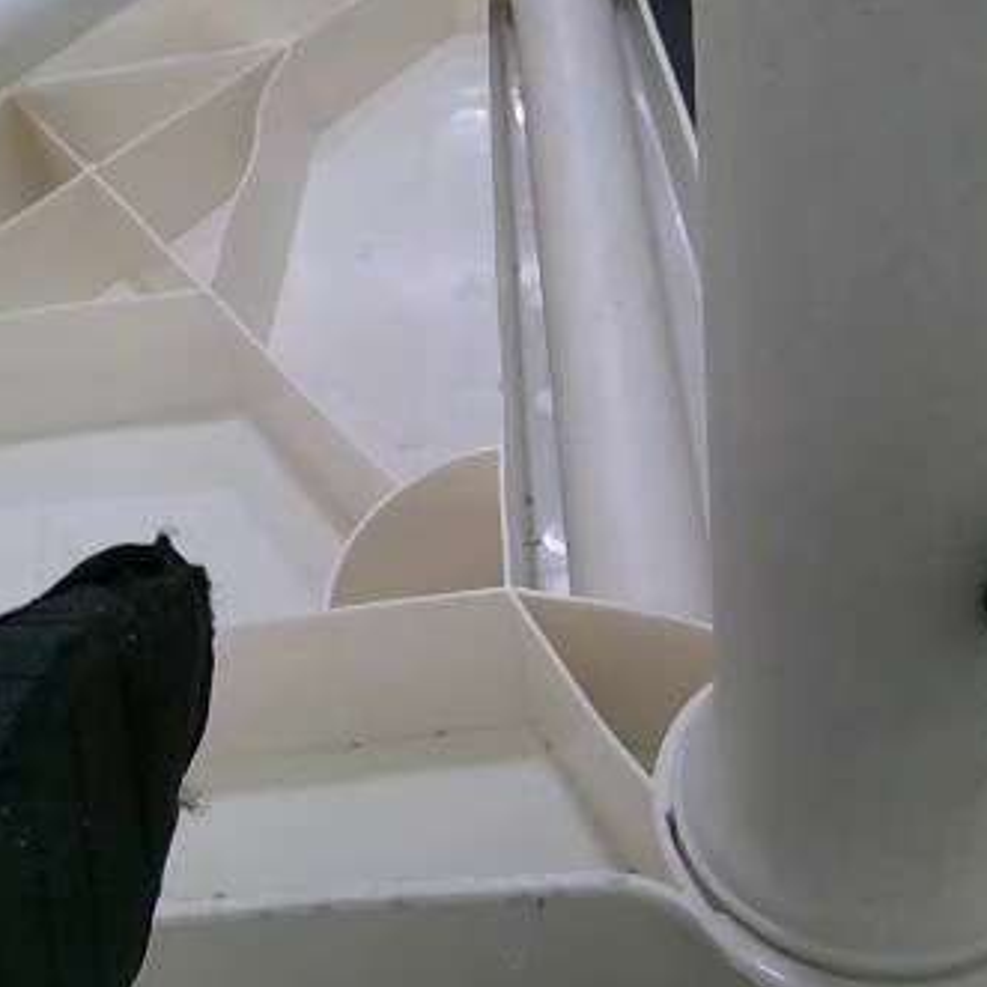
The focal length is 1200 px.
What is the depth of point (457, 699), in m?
0.18
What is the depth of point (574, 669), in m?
0.17
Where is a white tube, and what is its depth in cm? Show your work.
Location: (600, 317)
Endpoints: (540, 253), (650, 240)
Span in the image = √((650 - 540)² + (253 - 240)²) = 111 px
Real span ≈ 2.5 cm
Distance from the camera = focal length · real span / span in the image = 1200 · 2.5 / 111 = 27.0 cm
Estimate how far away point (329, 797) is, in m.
0.17
